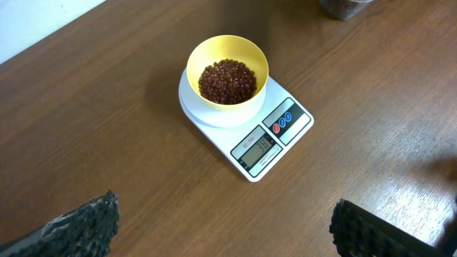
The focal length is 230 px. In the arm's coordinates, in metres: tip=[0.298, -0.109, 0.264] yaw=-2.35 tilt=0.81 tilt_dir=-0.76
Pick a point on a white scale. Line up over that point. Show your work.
White scale: pixel (254, 132)
Where the gripper would land: (230, 213)
Gap right in the picture: about 0.038 m
Gap up in the picture: about 0.124 m
Picture right, in the arm's axes = (cos(yaw), sin(yaw)) = (cos(-2.35), sin(-2.35)) = (-0.703, -0.711)
Picture up, in the arm's axes = (-sin(yaw), cos(yaw)) = (0.711, -0.703)
Move = gap right * picture right + gap up * picture up = 0.038 * (-0.703, -0.711) + 0.124 * (0.711, -0.703) = (0.061, -0.114) m
Goal = tip + move = (0.298, -0.109) + (0.061, -0.114) = (0.359, -0.223) m
Distance to move = sqrt(0.061^2 + (-0.114)^2) = 0.129 m
Lined up to begin with (within 0.02 m)? 0.129 >= 0.02, so no
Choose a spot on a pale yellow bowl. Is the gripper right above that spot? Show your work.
Pale yellow bowl: pixel (221, 47)
Where the gripper would land: (230, 213)
Gap right in the picture: about -0.016 m
Gap up in the picture: about 0.251 m
Picture right, in the arm's axes = (cos(yaw), sin(yaw)) = (cos(-2.35), sin(-2.35)) = (-0.703, -0.711)
Picture up, in the arm's axes = (-sin(yaw), cos(yaw)) = (0.711, -0.703)
Move = gap right * picture right + gap up * picture up = -0.016 * (-0.703, -0.711) + 0.251 * (0.711, -0.703) = (0.190, -0.165) m
Goal = tip + move = (0.298, -0.109) + (0.190, -0.165) = (0.488, -0.274) m
Distance to move = sqrt(0.190^2 + (-0.165)^2) = 0.252 m
Lined up (within 0.02 m)? 0.252 >= 0.02, so no
